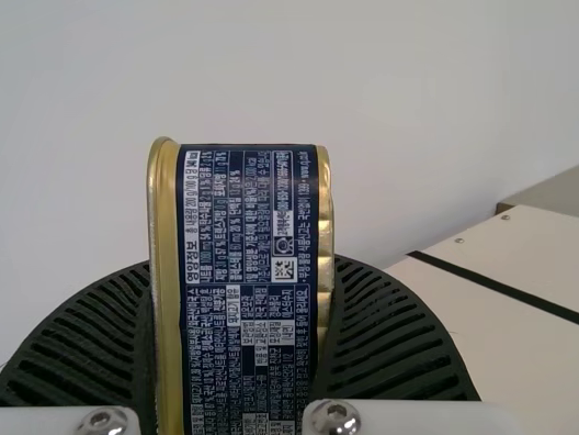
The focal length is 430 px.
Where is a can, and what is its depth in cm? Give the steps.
Location: (241, 213)
Edges: (152, 297), (331, 292)
Apparent size = sqrt((331 - 152)**2 + (297 - 292)**2) = 179 px
Real size ~ 4.5 cm
Depth = focal length * real size / apparent size = 430 * 4.5 / 179 = 10.8 cm
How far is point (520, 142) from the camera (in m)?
0.81
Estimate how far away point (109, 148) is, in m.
0.45
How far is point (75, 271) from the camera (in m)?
0.46
